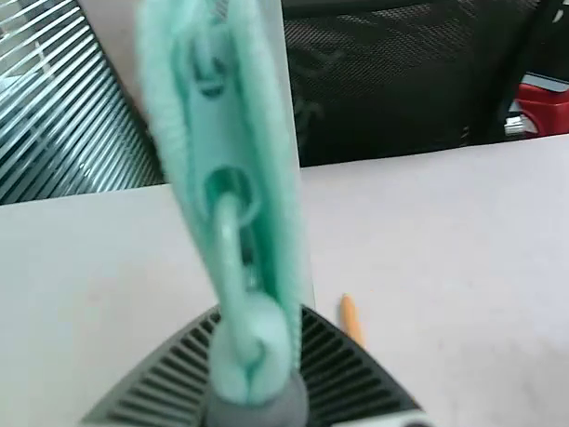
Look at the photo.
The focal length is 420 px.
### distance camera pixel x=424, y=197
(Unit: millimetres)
430

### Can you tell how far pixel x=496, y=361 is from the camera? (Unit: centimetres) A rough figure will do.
29

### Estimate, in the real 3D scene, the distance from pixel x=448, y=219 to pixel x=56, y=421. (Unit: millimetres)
367

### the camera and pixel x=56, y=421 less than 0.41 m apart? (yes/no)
yes

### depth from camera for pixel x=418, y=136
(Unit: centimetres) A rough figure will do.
65

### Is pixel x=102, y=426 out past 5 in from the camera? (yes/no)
no

